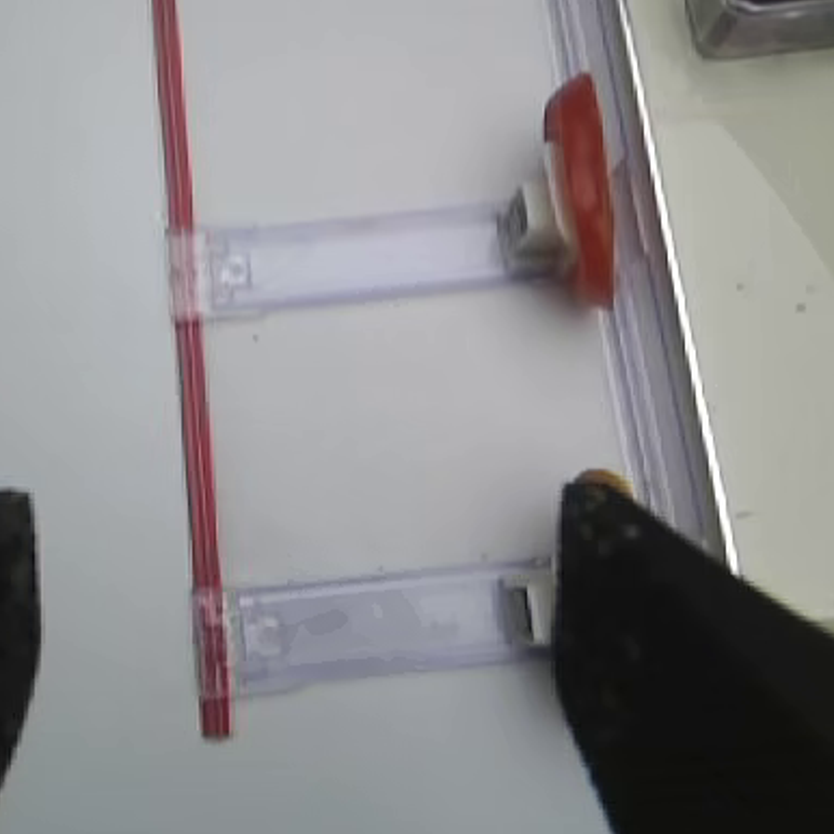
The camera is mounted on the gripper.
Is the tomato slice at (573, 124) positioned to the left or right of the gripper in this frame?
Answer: right
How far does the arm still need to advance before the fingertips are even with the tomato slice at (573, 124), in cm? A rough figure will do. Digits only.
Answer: 26
